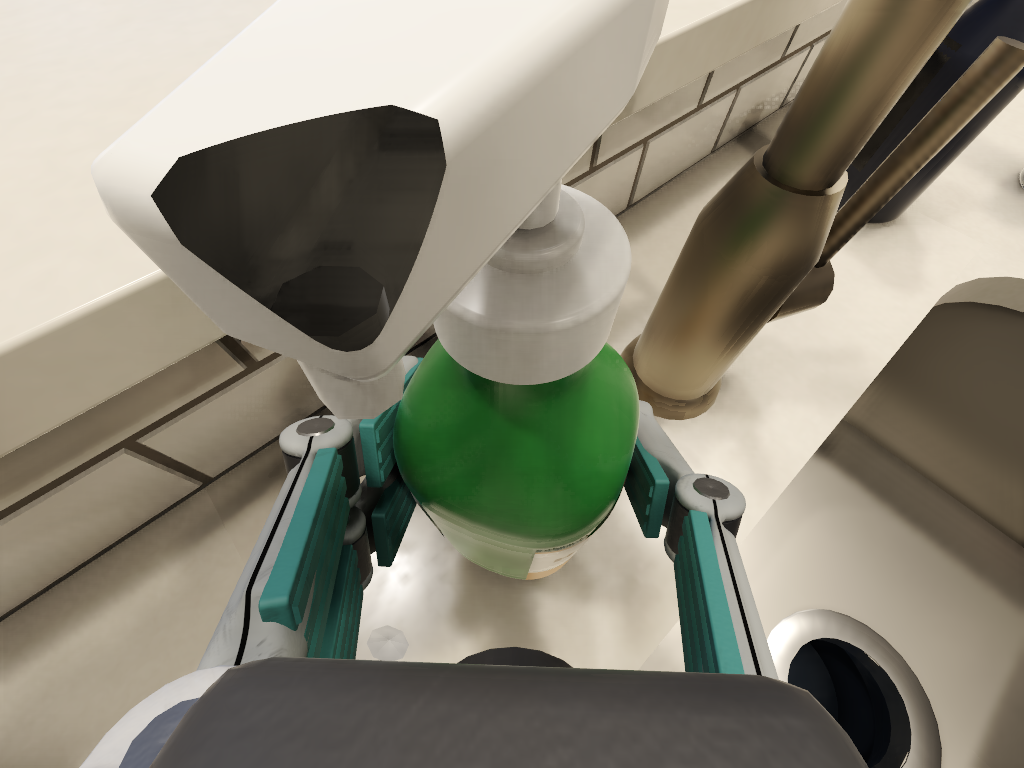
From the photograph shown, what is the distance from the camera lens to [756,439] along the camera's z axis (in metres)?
0.218

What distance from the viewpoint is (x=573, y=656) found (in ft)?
0.557

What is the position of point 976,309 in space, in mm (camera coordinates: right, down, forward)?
(356, -57, 316)

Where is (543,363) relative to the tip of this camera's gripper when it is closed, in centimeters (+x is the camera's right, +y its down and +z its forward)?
(0.3, -2.1, -7.2)

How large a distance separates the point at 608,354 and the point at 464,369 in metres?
0.037

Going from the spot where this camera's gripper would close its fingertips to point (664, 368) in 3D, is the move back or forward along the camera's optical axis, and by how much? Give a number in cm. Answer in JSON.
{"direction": "forward", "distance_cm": 6.9}

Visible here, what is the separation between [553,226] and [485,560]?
121 mm

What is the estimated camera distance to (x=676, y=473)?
0.338 ft

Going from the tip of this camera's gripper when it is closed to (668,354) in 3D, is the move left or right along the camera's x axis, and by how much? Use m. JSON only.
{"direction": "right", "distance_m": 0.071}

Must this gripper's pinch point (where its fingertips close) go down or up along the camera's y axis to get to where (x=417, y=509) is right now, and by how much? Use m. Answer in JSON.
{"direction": "down", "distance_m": 0.042}

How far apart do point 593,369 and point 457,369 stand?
27 mm

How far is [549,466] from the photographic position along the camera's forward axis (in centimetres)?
8.2

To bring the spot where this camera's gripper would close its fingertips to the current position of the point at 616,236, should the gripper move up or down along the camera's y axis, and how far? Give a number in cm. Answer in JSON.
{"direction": "up", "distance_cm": 4.0}

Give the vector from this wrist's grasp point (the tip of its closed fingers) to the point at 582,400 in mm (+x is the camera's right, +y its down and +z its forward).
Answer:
(12, -15, -50)

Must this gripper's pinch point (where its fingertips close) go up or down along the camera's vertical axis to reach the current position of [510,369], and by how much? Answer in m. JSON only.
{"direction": "up", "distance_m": 0.021}

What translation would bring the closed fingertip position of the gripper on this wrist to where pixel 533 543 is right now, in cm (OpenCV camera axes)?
(0.3, 1.8, -3.7)

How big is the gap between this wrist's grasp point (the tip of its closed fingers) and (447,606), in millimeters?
96

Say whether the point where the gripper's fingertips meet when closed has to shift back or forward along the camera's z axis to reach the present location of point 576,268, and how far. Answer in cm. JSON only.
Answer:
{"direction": "back", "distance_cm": 7.7}

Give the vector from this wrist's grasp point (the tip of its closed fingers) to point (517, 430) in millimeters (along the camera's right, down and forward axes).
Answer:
(-1, -10, -53)

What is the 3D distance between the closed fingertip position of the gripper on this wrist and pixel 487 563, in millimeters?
51
